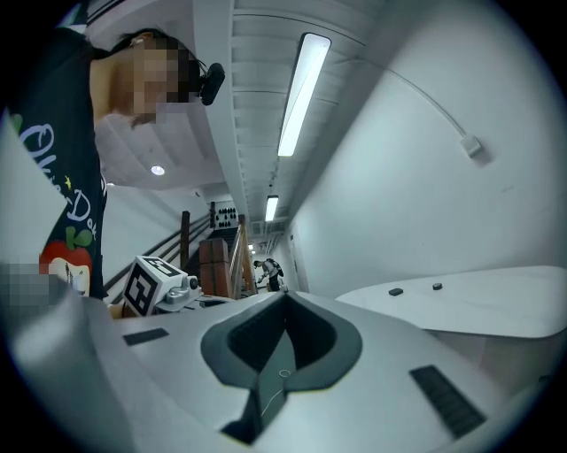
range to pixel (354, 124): 103.3 cm
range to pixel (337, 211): 160.1 cm
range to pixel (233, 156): 144.5 cm
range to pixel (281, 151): 137.8 cm
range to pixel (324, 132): 155.4 cm
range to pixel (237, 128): 131.7 cm
